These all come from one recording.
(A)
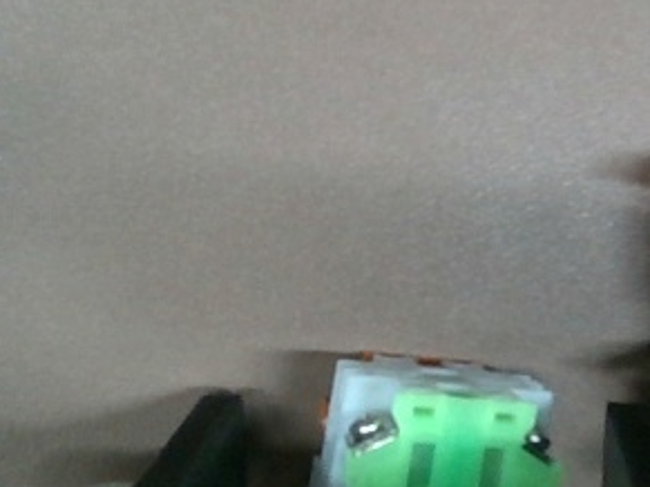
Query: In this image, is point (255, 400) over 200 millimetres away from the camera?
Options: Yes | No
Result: No
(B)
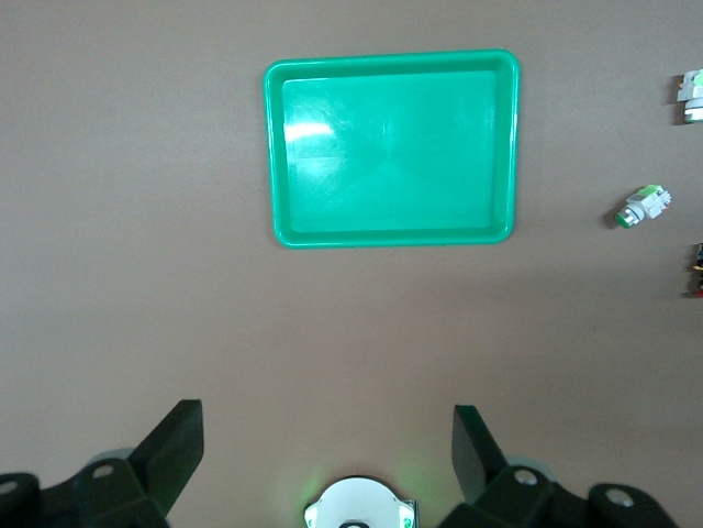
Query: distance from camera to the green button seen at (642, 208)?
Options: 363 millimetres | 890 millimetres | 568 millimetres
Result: 568 millimetres
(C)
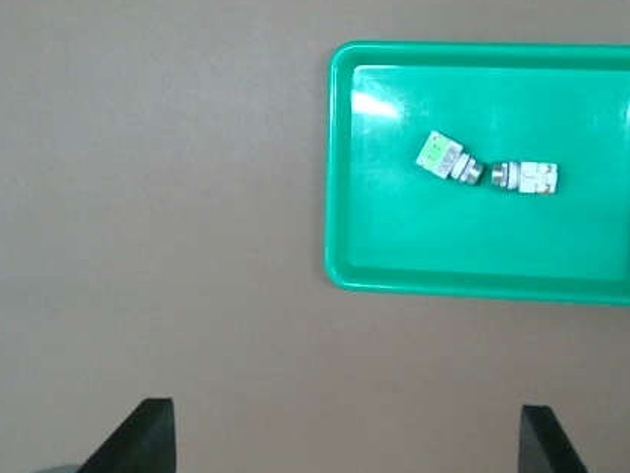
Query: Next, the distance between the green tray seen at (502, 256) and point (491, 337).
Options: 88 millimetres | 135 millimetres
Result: 88 millimetres
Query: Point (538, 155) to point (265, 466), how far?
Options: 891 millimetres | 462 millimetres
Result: 462 millimetres
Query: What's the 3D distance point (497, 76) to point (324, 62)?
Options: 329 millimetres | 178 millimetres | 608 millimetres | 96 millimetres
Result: 178 millimetres
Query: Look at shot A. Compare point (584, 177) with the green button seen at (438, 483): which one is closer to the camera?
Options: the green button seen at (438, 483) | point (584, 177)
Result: the green button seen at (438, 483)
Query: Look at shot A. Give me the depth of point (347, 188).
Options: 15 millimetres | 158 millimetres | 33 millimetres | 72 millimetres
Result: 158 millimetres
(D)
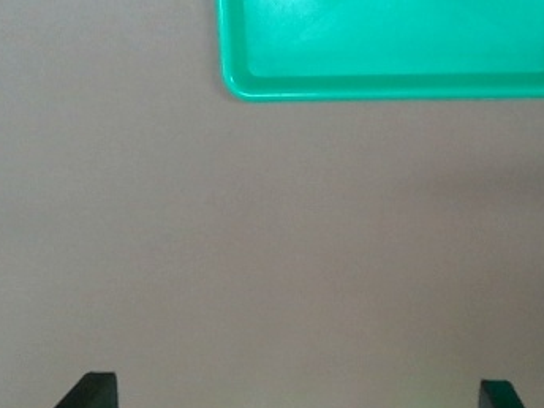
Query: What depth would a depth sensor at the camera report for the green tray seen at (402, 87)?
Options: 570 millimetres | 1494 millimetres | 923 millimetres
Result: 570 millimetres
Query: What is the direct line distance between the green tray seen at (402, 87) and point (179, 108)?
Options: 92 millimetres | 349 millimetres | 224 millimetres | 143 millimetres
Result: 224 millimetres
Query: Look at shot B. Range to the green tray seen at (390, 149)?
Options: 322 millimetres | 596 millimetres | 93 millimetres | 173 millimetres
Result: 596 millimetres
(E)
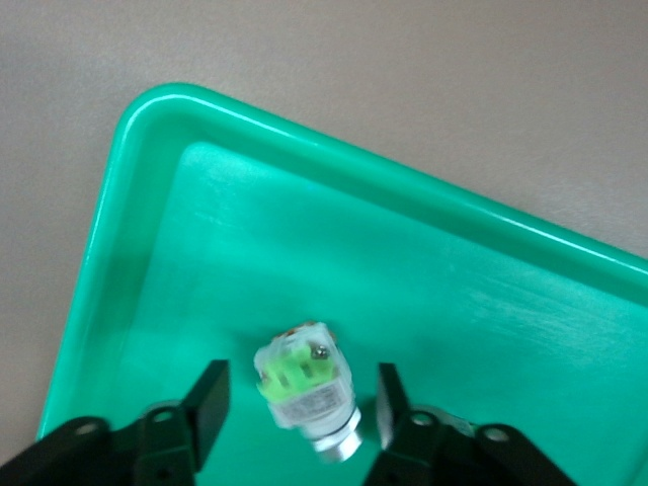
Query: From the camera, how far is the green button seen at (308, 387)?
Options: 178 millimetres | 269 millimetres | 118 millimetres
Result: 178 millimetres
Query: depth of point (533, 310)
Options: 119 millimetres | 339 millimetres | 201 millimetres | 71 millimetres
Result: 201 millimetres
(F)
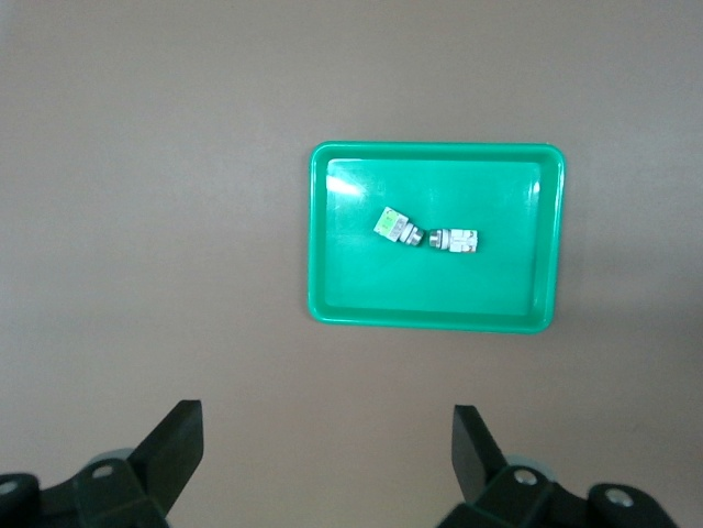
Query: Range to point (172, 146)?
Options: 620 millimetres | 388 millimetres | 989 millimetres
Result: 620 millimetres
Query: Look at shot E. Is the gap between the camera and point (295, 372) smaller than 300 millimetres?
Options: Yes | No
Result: Yes
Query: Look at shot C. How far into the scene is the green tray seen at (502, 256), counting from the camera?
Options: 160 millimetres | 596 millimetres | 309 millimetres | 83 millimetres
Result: 596 millimetres
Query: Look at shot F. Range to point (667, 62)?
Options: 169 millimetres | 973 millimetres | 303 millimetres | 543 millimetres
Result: 543 millimetres
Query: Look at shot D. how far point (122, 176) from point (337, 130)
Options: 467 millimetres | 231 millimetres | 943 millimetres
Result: 231 millimetres
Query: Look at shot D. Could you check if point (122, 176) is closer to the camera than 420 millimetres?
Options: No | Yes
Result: No
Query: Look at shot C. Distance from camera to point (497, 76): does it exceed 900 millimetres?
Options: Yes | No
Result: No
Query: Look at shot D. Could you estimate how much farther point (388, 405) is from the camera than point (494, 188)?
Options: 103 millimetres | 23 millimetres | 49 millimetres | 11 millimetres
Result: 103 millimetres
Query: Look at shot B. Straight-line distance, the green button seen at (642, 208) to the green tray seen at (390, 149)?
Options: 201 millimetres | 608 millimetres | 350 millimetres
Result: 350 millimetres
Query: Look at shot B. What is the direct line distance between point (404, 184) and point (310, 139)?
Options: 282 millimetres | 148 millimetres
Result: 148 millimetres
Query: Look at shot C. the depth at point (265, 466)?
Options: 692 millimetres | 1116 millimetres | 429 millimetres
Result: 692 millimetres
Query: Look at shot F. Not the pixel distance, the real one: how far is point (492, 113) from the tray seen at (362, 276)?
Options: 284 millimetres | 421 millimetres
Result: 284 millimetres
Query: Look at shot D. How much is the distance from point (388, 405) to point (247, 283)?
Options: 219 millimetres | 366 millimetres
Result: 219 millimetres
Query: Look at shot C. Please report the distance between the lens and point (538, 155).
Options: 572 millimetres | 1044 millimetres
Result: 572 millimetres
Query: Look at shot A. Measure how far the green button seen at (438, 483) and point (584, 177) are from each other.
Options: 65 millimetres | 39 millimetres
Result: 65 millimetres
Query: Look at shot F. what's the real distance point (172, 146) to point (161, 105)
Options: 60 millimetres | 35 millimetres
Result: 60 millimetres
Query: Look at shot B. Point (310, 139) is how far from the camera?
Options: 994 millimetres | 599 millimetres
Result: 599 millimetres
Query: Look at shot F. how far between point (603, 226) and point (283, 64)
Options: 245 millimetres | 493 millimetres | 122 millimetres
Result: 493 millimetres
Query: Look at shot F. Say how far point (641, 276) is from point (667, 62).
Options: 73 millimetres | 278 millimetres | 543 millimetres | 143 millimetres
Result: 278 millimetres
